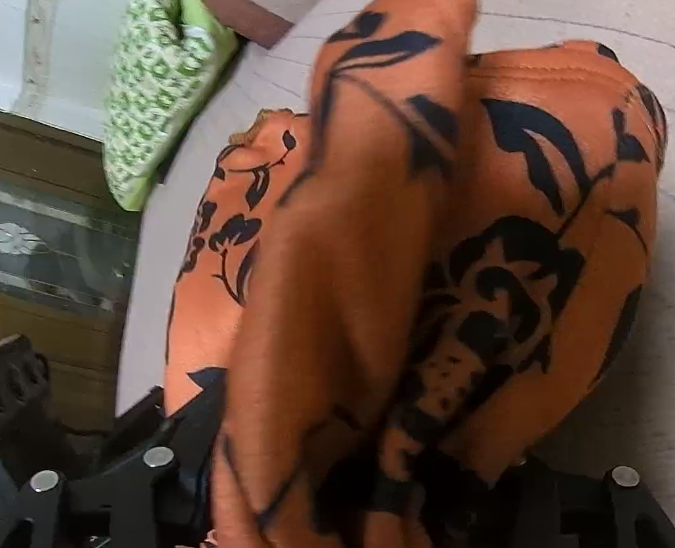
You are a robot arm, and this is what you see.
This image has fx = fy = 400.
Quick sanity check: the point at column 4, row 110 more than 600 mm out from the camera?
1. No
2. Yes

2.

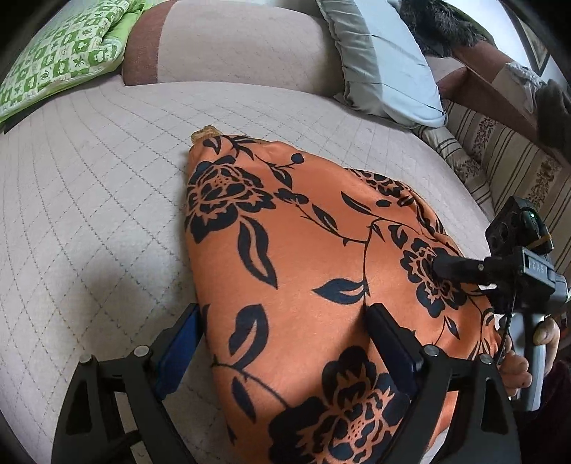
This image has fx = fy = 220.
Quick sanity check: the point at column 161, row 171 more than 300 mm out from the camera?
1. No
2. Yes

1.

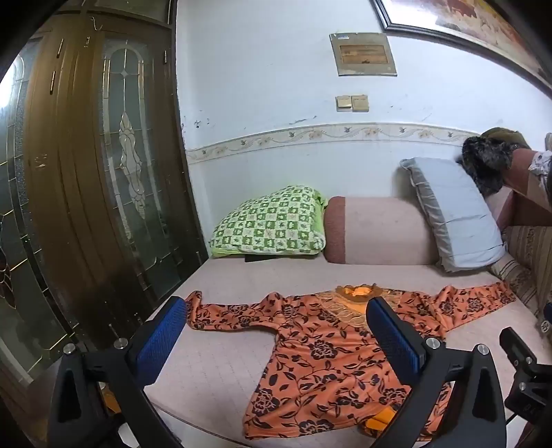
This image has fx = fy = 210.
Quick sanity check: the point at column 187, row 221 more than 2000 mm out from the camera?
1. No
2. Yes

1.

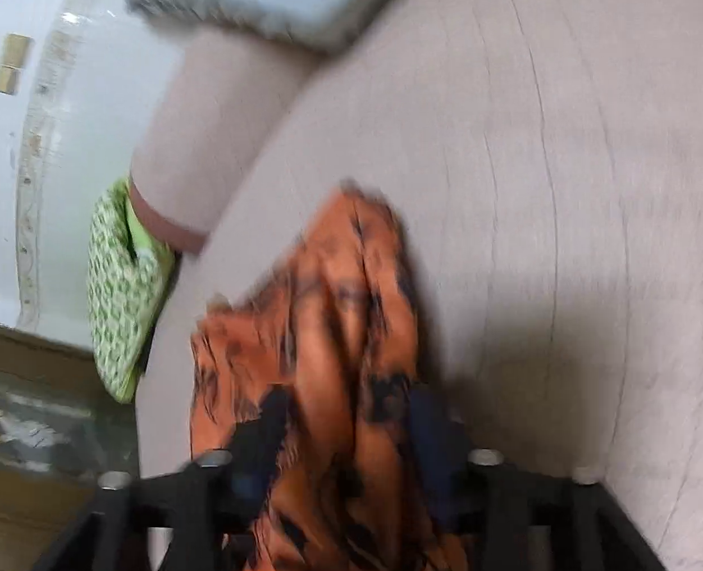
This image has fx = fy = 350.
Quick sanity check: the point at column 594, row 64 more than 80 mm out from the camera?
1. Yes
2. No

1.

